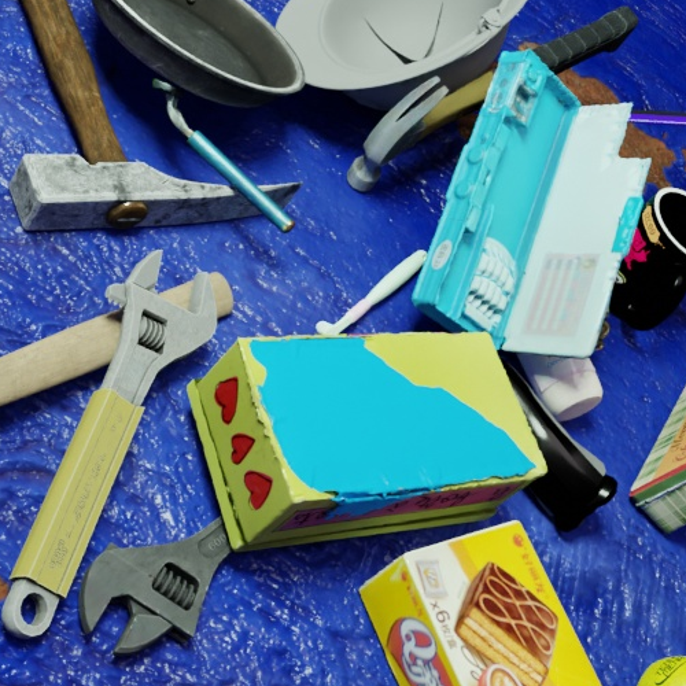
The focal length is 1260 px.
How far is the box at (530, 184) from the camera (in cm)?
97.5
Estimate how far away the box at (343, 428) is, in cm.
83.8
